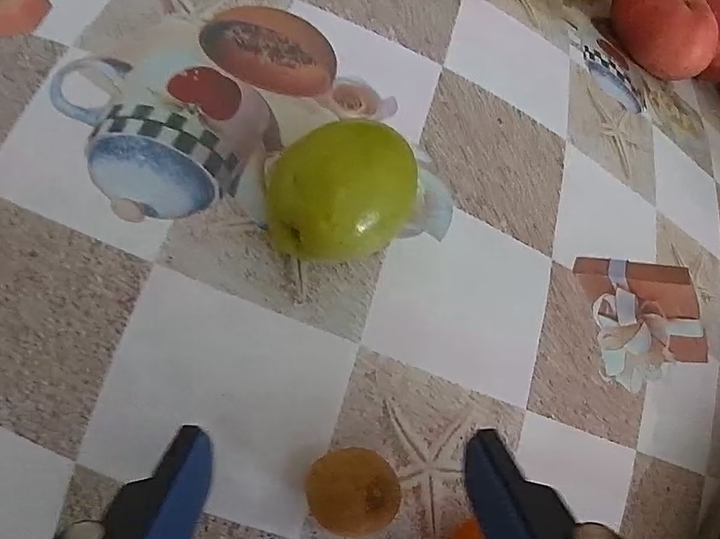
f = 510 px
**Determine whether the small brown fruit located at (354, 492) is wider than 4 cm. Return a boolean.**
false

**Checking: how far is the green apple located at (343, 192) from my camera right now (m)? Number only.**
0.13

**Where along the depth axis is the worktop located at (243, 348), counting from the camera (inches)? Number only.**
6

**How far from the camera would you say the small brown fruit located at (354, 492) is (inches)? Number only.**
5

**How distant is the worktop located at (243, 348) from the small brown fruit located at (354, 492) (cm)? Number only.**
5

